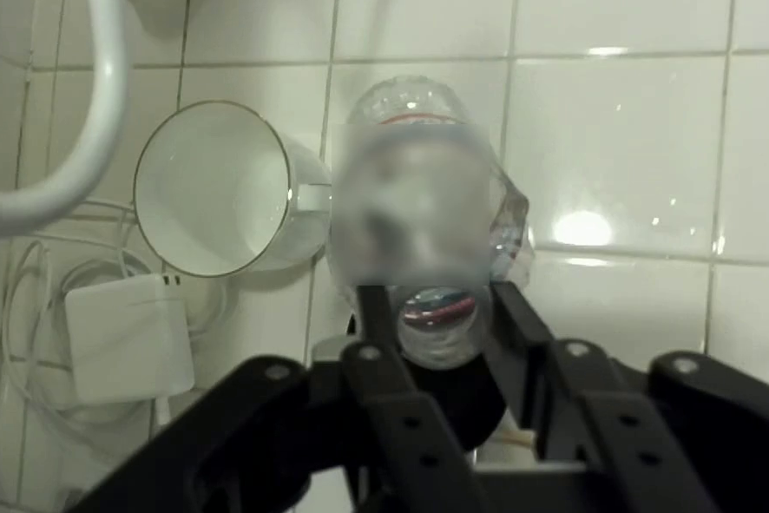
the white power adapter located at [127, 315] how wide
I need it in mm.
~78 mm

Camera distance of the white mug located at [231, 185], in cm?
~38 cm

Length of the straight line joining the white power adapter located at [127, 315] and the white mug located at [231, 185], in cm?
~10 cm

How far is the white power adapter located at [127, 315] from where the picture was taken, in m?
~0.40 m

